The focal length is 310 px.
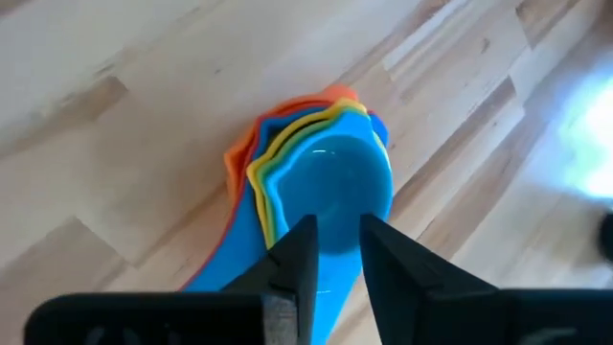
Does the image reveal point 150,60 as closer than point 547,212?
Yes

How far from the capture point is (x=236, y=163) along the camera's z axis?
13.9 cm

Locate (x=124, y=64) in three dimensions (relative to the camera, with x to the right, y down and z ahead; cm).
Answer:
(-10.1, -5.8, 16.5)

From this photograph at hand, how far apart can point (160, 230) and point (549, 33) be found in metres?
0.387

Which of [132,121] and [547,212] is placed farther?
[547,212]

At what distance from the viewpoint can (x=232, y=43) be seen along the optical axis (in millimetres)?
186

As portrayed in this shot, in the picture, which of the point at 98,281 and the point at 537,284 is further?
the point at 537,284

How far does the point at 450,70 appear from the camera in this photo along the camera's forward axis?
0.256 metres

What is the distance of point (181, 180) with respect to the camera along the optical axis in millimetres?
181

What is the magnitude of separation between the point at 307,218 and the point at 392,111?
0.161 metres

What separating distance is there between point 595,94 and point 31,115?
19.67 inches

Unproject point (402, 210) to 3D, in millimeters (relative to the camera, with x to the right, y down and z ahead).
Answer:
(72, 30, 248)

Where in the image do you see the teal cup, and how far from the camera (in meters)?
(335, 187), 0.149 meters

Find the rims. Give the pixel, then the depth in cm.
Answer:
[330, 253], 14.3 cm

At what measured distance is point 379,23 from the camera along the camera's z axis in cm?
22.6

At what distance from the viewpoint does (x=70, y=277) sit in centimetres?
16.3

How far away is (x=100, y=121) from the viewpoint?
16.3cm

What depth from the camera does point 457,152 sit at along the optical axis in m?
0.267

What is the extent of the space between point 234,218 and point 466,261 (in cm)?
23.8
